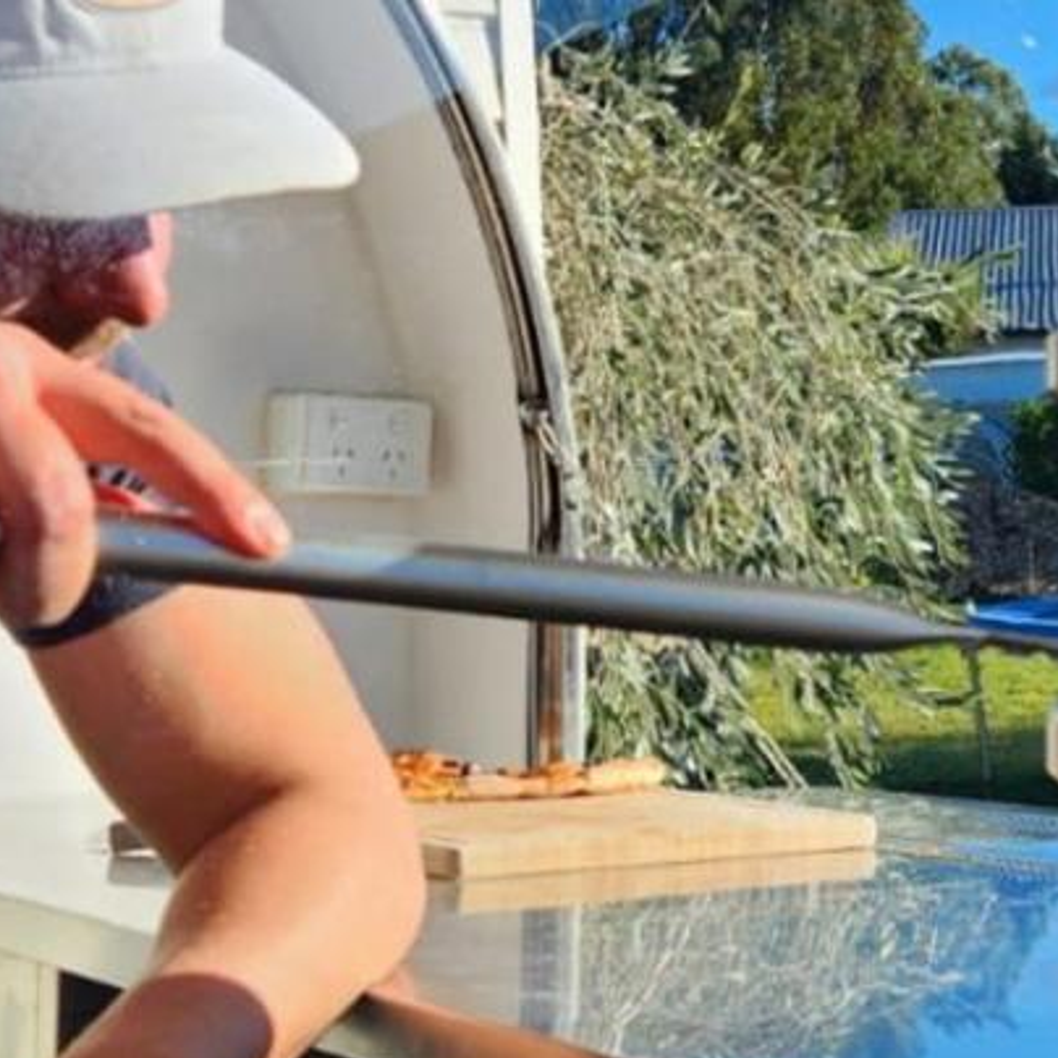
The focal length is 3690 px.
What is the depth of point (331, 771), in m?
1.922
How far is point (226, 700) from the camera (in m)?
1.918
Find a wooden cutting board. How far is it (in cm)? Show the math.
Location: (624, 834)
Endpoints: (425, 839), (870, 823)
Apparent span = √((870 − 425)² + (839 − 823)²) = 445 px
Physical span ≈ 27.2 cm
Depth = focal length × physical span ÷ apparent span = 3690 × 27.2 ÷ 445 = 225.5 cm
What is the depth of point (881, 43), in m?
1.806
